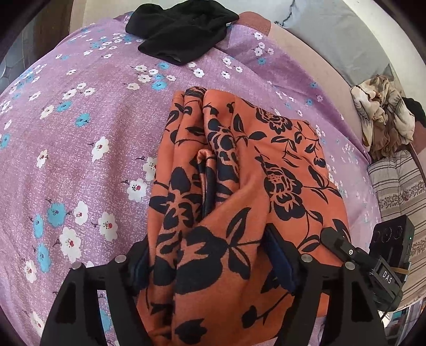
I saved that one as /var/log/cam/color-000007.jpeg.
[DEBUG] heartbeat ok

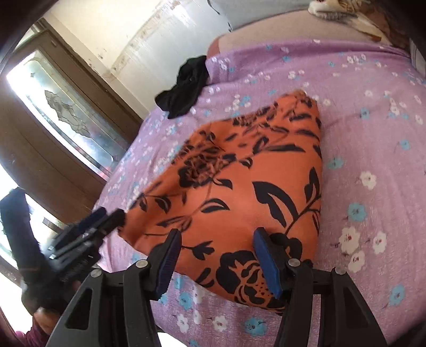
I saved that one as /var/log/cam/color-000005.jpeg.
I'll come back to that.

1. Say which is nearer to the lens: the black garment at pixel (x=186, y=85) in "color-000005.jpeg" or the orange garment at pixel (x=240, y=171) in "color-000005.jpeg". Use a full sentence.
Depth-wise, of the black garment at pixel (x=186, y=85) in "color-000005.jpeg" and the orange garment at pixel (x=240, y=171) in "color-000005.jpeg", the nearer is the orange garment.
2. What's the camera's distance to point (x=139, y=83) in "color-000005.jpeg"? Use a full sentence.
Along the camera's viewing axis, point (x=139, y=83) in "color-000005.jpeg" is 90.3 centimetres out.
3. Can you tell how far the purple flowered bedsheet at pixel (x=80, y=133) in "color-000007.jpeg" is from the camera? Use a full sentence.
The purple flowered bedsheet at pixel (x=80, y=133) in "color-000007.jpeg" sits 11.8 centimetres from the camera.
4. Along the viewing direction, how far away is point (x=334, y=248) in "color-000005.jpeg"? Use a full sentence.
In camera coordinates, point (x=334, y=248) in "color-000005.jpeg" has a depth of 11.5 centimetres.
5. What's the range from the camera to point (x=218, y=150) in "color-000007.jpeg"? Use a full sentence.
The picture puts point (x=218, y=150) in "color-000007.jpeg" at a depth of 10.7 centimetres.
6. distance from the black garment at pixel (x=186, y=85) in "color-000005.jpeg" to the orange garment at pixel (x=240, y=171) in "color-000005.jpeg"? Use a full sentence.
From the black garment at pixel (x=186, y=85) in "color-000005.jpeg" to the orange garment at pixel (x=240, y=171) in "color-000005.jpeg" it is 57.0 centimetres.
